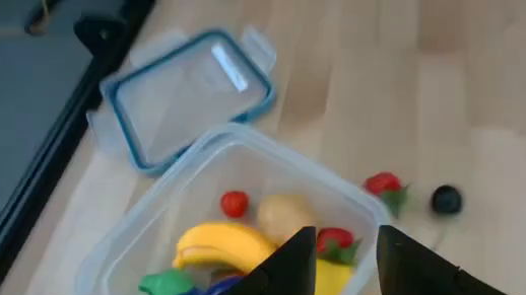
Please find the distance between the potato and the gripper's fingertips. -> About 15.0 cm.
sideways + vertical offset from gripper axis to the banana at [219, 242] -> Left by 8.3 cm; down by 7.6 cm.
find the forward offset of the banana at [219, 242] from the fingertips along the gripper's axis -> About 13.2 cm.
